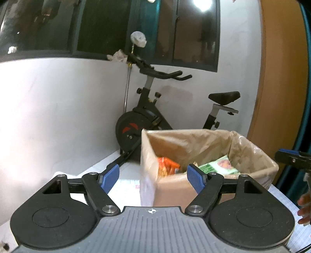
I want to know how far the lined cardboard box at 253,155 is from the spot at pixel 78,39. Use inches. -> 53.7 inches
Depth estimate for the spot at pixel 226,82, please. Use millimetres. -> 1092 millimetres
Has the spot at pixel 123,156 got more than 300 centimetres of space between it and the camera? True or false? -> false
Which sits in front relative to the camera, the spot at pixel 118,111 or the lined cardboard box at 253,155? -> the lined cardboard box at 253,155
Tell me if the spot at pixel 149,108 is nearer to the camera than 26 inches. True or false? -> false
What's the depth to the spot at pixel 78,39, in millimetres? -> 926 millimetres
